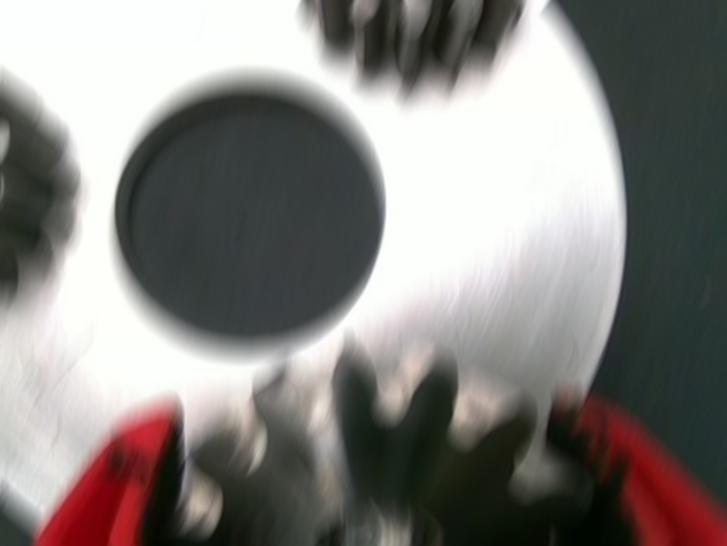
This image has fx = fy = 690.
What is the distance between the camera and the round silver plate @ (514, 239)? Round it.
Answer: Approx. 12 cm.
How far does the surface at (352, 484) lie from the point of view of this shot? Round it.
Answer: Approx. 8 cm.
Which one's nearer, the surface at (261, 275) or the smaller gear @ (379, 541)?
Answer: The smaller gear @ (379, 541).
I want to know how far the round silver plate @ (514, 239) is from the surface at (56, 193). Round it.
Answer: Approx. 8 cm.
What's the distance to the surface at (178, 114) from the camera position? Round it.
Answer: Approx. 13 cm.
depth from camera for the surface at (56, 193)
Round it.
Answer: Approx. 12 cm.
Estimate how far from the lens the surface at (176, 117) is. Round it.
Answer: Approx. 13 cm.
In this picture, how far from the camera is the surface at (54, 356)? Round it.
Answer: Approx. 12 cm.
